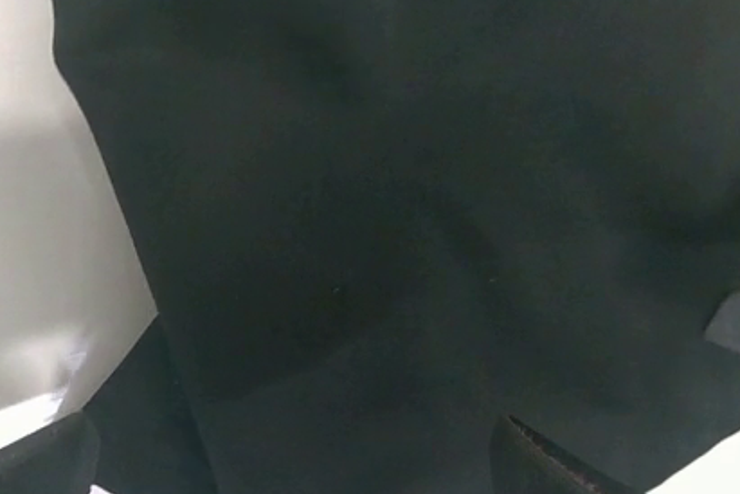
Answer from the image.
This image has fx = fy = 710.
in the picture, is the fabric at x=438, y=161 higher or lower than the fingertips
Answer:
In the picture, the fabric at x=438, y=161 appears higher than the fingertips.
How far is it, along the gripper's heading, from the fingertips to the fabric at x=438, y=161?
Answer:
It's 2.3 in.
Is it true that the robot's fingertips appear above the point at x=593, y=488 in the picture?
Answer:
Yes.
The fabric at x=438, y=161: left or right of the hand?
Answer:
Confirmed: right.
